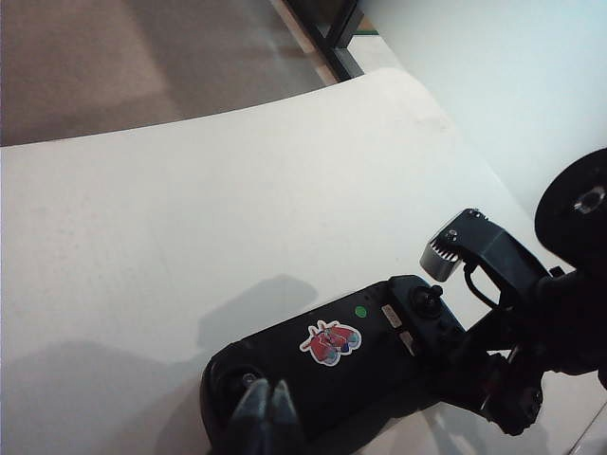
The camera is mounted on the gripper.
[request] I want the one farther from the camera, the spot at pixel (x=567, y=77) or the spot at pixel (x=354, y=75).
[reply] spot at pixel (x=354, y=75)
[request] Along the viewing direction, how far away is the spot at pixel (x=197, y=83) (millimetres)? Digits only.
[reply] 1459
[request] the depth at the spot at pixel (x=410, y=258) (millimetres)? Digits only.
[reply] 433
[request] Taking 200 mm as the threshold, is the spot at pixel (x=326, y=196) beyond it from the camera? (yes/no)
[reply] yes
[request] Identify whichever of the spot at pixel (x=134, y=249) and the spot at pixel (x=86, y=80) lies farther from the camera.
[reply] spot at pixel (x=86, y=80)
